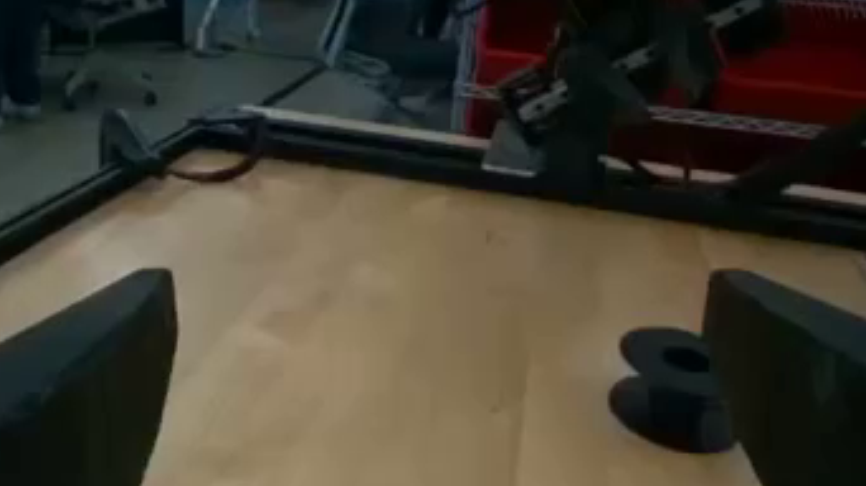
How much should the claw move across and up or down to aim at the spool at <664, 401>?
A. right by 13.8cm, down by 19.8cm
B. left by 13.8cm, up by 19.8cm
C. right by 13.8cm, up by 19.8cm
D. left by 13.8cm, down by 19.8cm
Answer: A.
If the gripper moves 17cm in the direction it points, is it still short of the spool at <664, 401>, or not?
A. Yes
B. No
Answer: A.
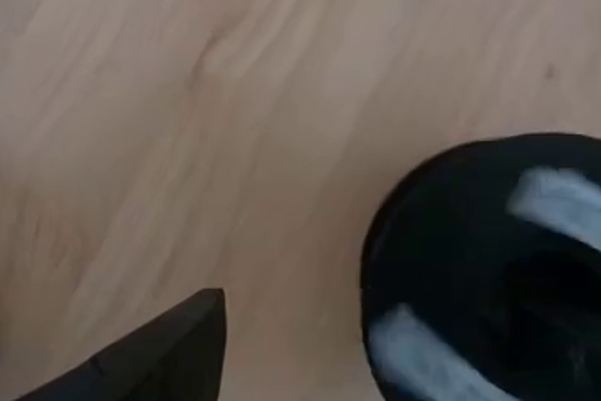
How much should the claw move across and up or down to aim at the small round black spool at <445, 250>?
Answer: Right by 1.7cm, up by 0.9cm.
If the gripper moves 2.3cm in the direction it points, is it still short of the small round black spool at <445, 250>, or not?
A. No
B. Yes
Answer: A.
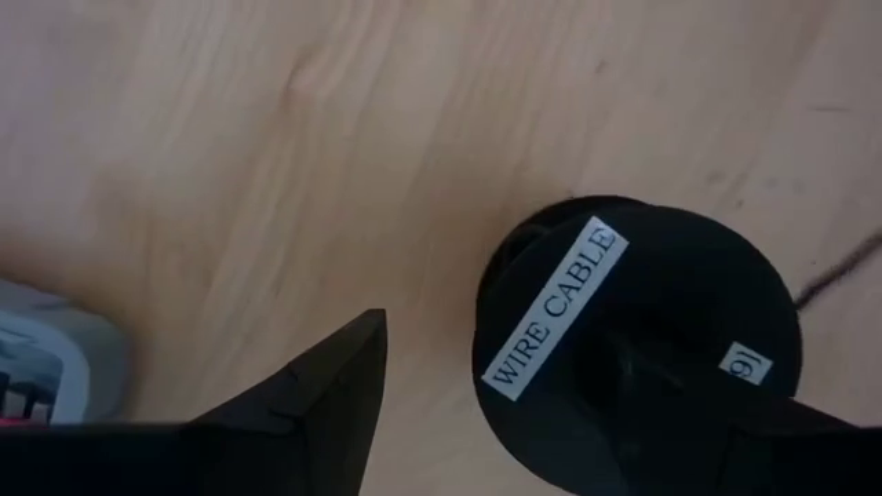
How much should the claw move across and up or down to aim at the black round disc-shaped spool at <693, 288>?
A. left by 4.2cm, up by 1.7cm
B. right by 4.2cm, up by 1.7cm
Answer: B.
